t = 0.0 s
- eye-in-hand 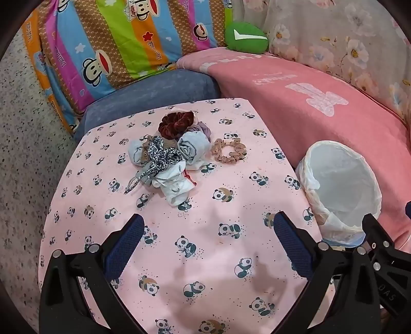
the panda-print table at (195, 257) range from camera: 0.21 meters
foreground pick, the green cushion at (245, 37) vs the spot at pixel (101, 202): The spot at pixel (101, 202)
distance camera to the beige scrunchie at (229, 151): 0.35 meters
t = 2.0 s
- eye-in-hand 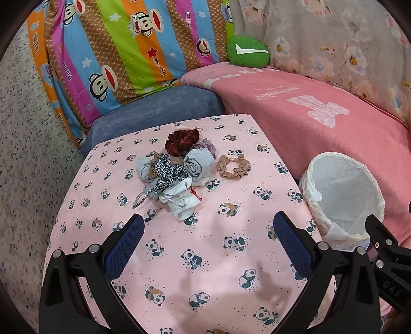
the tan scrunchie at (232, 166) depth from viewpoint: 0.36 meters
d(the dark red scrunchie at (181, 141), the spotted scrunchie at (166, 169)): 0.07 meters
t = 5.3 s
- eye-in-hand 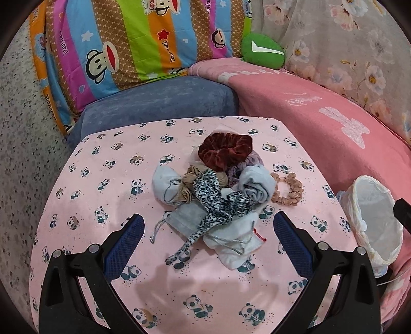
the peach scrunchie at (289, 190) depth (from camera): 0.26 meters
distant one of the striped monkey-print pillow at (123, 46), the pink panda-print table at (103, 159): The striped monkey-print pillow
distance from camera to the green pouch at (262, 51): 0.88 meters
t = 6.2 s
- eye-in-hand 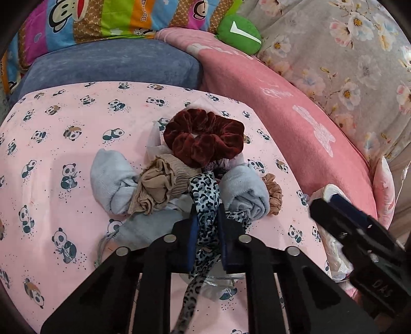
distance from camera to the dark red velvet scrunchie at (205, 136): 0.15 meters
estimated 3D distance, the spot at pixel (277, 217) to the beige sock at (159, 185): 0.19 meters
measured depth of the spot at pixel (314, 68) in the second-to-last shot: 0.75 meters
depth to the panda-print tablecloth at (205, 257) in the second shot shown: 0.23 meters
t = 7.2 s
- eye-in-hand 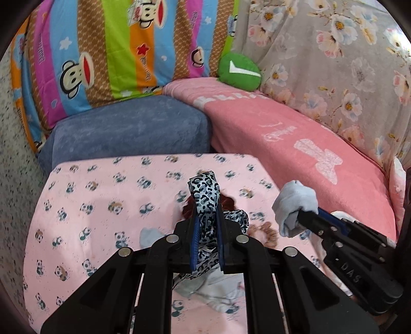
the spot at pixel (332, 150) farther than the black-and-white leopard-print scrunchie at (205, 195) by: 0.47 meters
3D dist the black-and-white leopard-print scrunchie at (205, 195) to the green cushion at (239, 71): 1.17 meters
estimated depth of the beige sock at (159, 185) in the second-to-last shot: 0.11 meters
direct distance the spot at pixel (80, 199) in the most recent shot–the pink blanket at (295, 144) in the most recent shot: 0.70 meters
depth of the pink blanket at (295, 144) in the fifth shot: 0.53 meters
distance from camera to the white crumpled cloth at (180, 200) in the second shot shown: 0.27 meters
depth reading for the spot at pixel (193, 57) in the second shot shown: 0.92 meters
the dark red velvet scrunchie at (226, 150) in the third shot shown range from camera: 0.23 meters
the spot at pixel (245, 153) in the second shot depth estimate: 0.39 meters
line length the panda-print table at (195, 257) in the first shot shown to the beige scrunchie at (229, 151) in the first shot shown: 0.23 meters
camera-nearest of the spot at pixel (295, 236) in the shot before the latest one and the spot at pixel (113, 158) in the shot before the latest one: The spot at pixel (113, 158) in the shot before the latest one
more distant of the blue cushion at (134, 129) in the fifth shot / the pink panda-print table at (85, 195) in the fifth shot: The blue cushion
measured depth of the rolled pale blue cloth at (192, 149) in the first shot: 0.27 meters
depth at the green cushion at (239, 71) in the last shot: 1.00 meters
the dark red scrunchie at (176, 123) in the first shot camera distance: 0.31 meters
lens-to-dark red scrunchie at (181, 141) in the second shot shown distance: 0.33 meters
